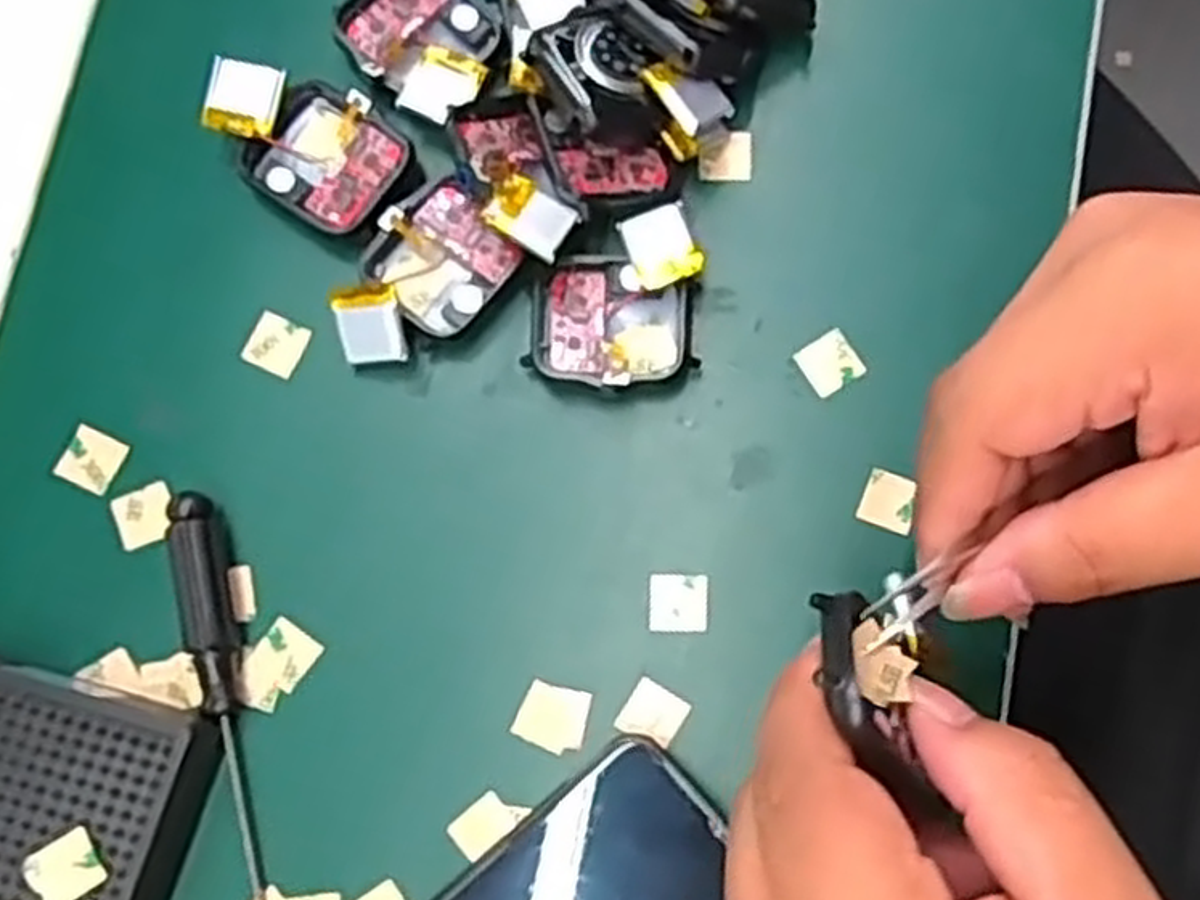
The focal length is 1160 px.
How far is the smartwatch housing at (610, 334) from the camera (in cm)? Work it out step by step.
Edge pixels: (533, 326), (692, 326)
Real span ~ 4.5 cm
Span in pixels = 692 - 533 = 159 px
Depth = focal length * real span / span in pixels = 1160 * 4.5 / 159 = 32.8 cm
